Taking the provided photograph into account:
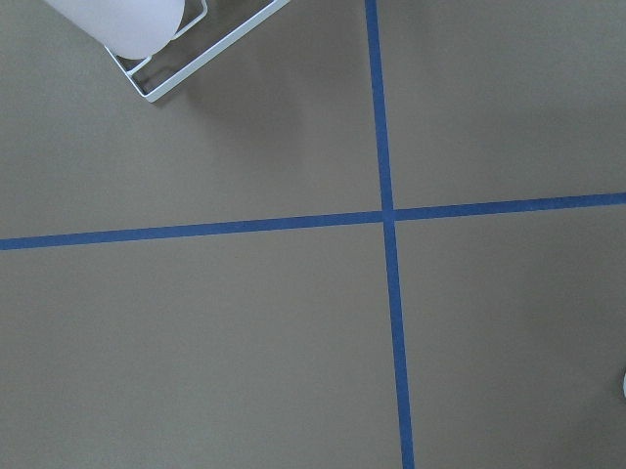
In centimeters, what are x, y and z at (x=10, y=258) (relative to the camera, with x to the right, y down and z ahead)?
(-27.9, 2.0, 41.8)

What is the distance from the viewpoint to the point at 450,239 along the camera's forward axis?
0.39 meters

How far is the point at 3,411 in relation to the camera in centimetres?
41.2

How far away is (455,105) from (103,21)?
0.916 feet

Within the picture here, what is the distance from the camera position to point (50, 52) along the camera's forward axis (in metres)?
0.42

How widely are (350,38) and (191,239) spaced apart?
229 millimetres

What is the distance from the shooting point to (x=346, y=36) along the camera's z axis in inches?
15.93

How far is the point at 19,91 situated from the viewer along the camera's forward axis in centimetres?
42.4

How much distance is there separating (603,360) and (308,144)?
30.9 centimetres

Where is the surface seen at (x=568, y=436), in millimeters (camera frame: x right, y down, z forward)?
(213, 166, 377)

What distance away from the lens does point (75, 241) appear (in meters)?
0.41

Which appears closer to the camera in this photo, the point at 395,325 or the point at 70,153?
the point at 395,325

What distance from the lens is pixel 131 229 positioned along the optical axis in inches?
16.18

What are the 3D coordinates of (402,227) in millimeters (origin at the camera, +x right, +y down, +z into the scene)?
(77, -9, 394)

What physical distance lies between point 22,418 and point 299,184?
330 millimetres

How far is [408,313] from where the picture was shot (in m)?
0.39

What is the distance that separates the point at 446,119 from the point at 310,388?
26.1 cm

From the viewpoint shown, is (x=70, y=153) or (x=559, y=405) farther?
(x=70, y=153)

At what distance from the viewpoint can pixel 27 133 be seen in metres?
0.42

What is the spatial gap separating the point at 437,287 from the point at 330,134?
163 millimetres
